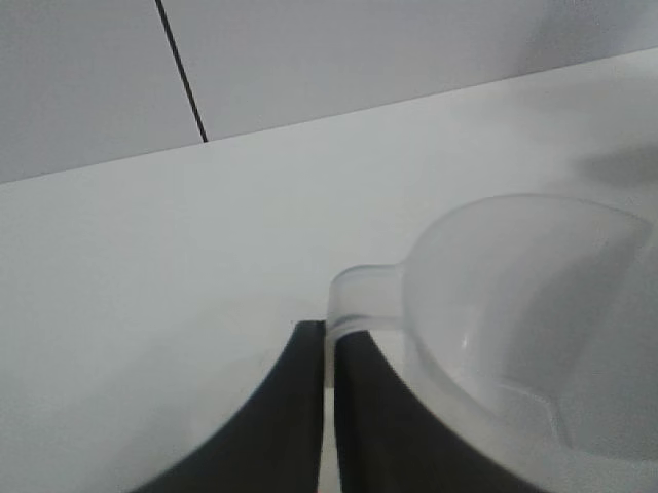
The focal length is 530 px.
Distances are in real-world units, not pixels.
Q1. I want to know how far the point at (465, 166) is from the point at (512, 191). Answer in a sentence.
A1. The actual distance between the point at (465, 166) and the point at (512, 191) is close to 38 mm.

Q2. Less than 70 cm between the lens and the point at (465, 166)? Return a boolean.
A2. true

